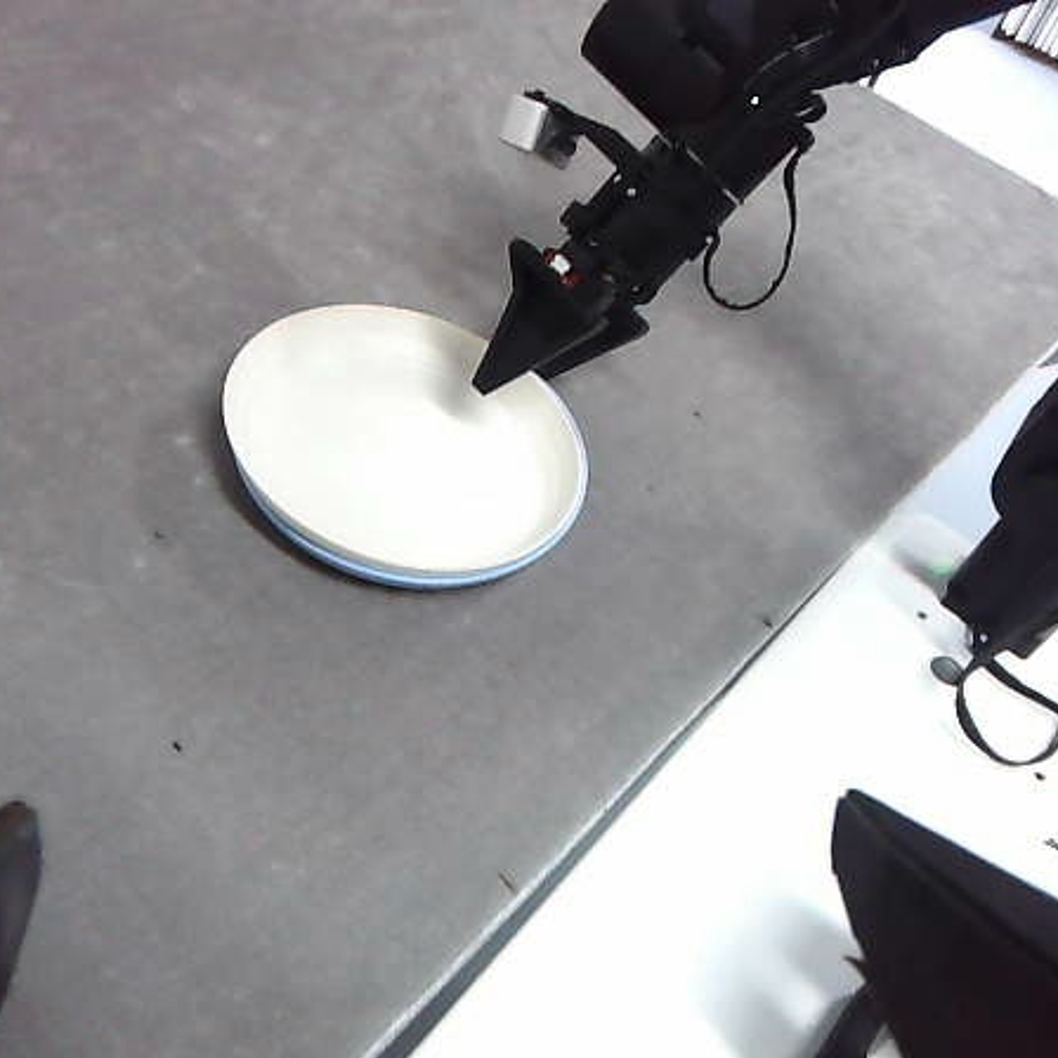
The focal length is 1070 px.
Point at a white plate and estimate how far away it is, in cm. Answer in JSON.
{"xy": [409, 478], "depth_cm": 59.1}
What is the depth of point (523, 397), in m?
0.635
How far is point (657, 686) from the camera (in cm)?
54.9
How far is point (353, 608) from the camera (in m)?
0.545
